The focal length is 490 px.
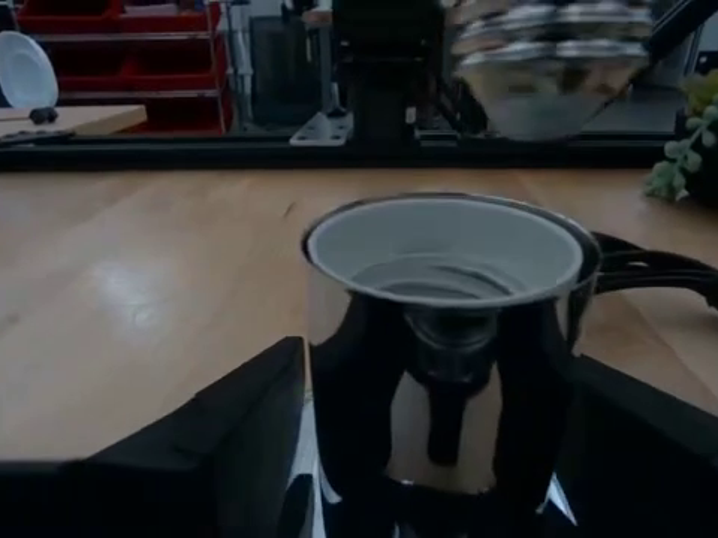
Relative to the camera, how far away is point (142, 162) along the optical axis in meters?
0.444

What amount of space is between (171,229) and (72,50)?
3.079 metres

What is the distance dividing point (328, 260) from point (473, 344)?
2.9 cm

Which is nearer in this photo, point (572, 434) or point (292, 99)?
point (572, 434)

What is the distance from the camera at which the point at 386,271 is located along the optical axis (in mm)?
89

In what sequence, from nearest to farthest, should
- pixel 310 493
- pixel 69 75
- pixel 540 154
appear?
pixel 310 493 < pixel 540 154 < pixel 69 75

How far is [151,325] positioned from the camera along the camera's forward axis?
0.197 m

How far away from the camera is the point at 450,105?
1.447 ft

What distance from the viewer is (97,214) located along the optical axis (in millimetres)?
333

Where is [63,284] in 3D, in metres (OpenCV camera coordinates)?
(-0.142, 0.008, 0.234)

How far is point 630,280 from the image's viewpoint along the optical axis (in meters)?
0.192

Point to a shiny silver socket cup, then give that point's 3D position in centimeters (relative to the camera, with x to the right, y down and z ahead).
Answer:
(446, 322), at (1.2, 0.7, 6.6)

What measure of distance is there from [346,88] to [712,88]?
26.5cm

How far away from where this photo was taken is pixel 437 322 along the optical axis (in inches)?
2.60

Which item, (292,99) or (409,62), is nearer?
(409,62)

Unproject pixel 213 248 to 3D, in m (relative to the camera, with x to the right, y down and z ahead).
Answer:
(-0.081, -0.011, 0.271)

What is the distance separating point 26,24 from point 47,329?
325.0 centimetres

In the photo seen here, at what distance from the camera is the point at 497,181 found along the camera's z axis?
39.4cm
